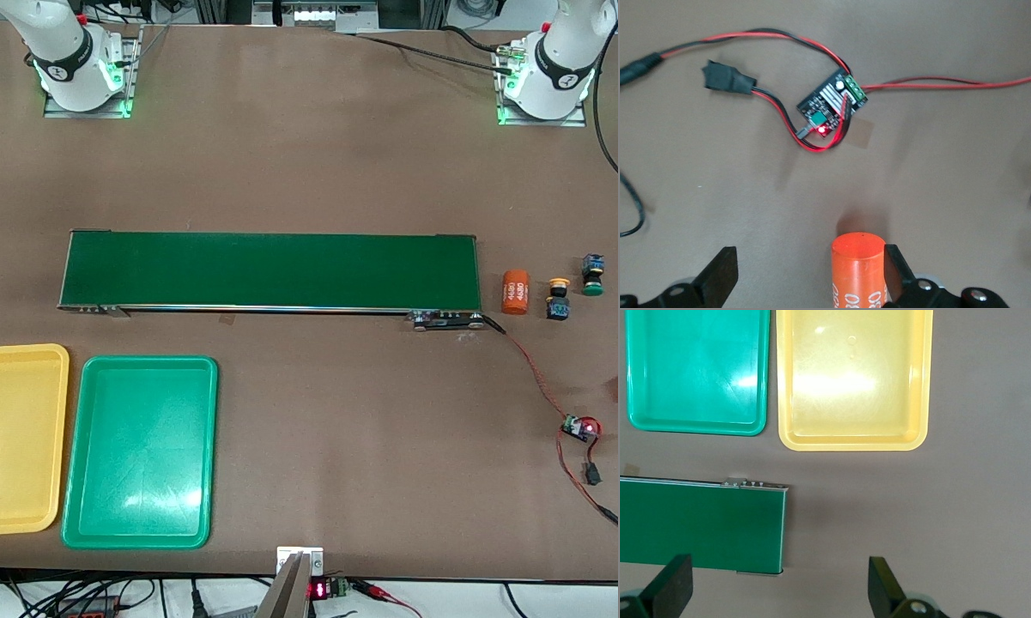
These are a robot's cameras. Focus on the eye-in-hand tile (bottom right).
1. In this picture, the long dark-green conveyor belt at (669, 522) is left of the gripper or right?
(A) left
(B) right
(A) left
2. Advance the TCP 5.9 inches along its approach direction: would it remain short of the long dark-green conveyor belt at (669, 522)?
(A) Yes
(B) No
(A) Yes
